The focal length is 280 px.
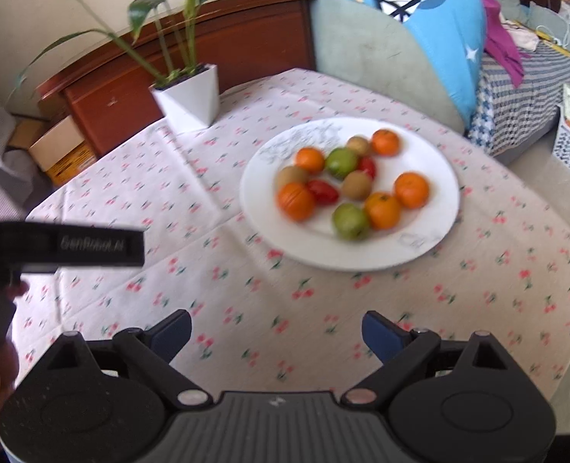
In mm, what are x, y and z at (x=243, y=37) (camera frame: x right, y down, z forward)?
(-68, -336, 409)

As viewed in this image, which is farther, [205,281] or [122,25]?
[122,25]

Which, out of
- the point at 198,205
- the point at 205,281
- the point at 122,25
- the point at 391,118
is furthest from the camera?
the point at 122,25

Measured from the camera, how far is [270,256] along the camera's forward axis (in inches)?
9.06

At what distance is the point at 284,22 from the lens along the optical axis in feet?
1.381

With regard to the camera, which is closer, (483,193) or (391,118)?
(483,193)

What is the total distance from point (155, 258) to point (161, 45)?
33.7cm

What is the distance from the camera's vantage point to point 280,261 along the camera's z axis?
0.226 m

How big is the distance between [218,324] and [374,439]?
0.174 meters

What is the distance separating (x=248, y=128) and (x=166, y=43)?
20.5 cm

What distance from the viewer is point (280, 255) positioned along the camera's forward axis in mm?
229

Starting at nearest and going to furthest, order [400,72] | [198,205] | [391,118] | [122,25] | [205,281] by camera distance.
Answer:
[205,281] < [198,205] < [391,118] < [400,72] < [122,25]

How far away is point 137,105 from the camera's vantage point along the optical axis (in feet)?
1.290

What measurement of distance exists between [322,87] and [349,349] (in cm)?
39.9

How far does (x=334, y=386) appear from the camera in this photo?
16.2 cm

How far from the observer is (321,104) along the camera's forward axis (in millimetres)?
380

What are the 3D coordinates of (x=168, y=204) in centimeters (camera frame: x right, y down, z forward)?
(-12.6, -3.0, 29.3)

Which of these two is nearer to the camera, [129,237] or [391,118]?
[129,237]

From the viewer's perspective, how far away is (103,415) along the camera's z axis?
0.041 meters

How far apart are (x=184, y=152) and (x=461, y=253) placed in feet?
1.122

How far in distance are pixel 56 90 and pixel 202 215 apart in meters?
0.325

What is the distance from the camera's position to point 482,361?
69 mm

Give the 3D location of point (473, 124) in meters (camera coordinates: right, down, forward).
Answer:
(0.296, -0.171, 0.356)
